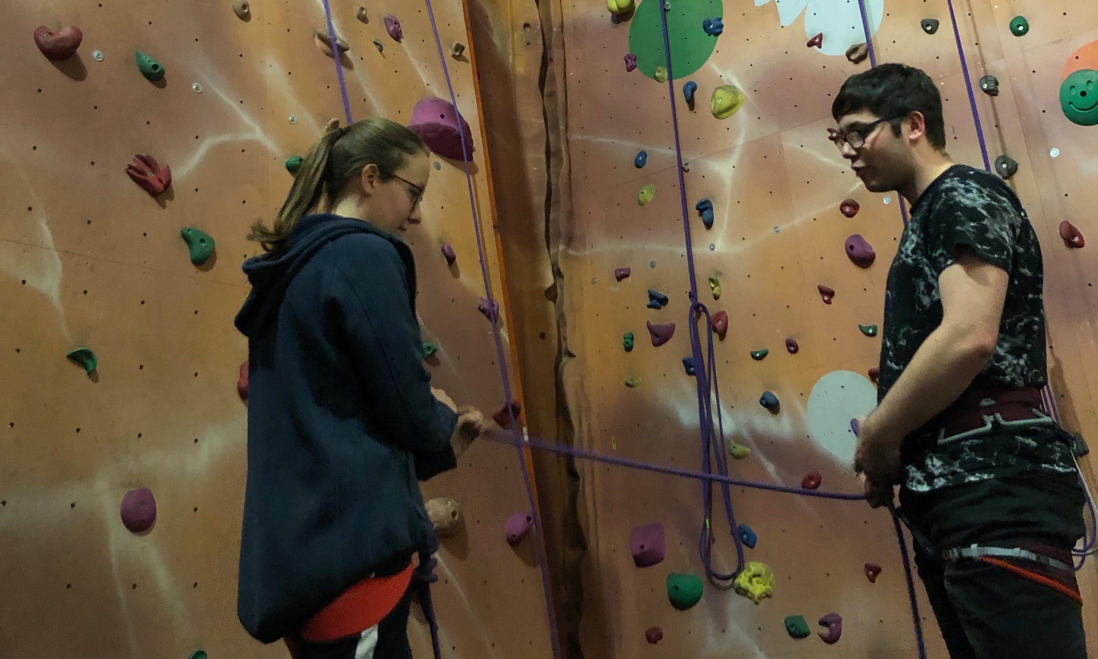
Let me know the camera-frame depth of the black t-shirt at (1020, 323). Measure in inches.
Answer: Approximately 69 in.
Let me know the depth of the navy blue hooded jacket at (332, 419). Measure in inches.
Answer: Approximately 65 in.
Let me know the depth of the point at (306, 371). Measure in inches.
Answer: Approximately 66 in.
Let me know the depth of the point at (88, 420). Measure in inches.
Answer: Approximately 89 in.
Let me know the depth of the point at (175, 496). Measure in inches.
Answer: Approximately 94 in.
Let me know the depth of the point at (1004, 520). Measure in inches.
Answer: Approximately 64 in.
